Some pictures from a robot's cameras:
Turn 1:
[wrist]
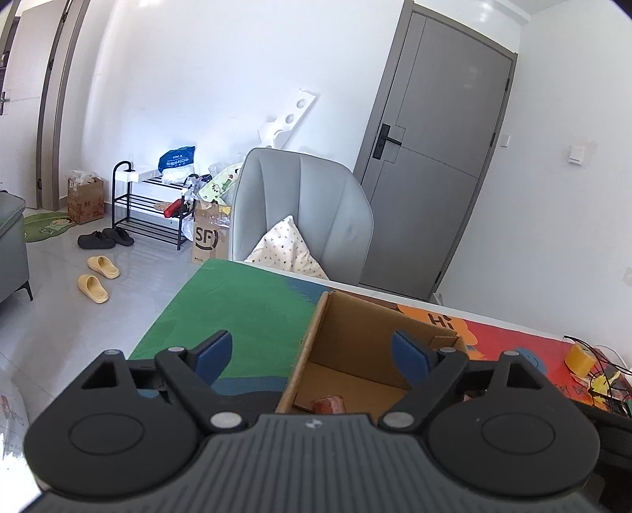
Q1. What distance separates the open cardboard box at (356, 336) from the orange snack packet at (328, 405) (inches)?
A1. Roughly 3.2 in.

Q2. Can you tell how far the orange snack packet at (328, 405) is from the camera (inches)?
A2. Roughly 9.5 in.

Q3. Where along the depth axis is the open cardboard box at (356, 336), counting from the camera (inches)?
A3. Roughly 11.7 in.

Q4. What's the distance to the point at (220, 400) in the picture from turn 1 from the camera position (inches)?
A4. Roughly 2.6 in.

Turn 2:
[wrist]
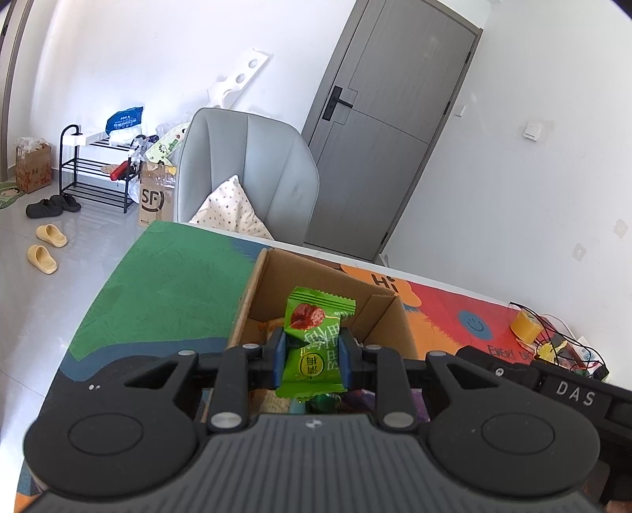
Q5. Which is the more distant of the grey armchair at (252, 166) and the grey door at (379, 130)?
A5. The grey door.

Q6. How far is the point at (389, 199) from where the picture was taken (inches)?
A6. Roughly 78.9 in.

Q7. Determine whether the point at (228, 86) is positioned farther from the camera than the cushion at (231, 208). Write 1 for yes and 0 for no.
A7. 1

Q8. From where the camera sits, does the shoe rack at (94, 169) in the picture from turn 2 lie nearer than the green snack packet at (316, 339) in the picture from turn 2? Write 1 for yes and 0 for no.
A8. 0

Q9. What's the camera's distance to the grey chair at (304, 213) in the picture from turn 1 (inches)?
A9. Roughly 35.1 in.

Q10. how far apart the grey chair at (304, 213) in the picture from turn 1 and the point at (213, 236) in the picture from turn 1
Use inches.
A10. Roughly 37.2 in.

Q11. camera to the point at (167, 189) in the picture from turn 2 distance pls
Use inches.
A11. Roughly 57.5 in.

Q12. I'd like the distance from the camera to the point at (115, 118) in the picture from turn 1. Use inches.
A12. Roughly 65.1 in.

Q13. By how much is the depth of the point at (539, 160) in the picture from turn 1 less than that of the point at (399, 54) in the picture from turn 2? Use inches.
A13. 12.2 in.

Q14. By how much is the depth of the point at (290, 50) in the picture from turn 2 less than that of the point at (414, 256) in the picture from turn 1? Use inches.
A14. 23.3 in.

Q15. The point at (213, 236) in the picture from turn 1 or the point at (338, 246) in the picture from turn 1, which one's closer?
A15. The point at (338, 246) in the picture from turn 1.

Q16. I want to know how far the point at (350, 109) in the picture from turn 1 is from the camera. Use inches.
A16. Roughly 63.1 in.

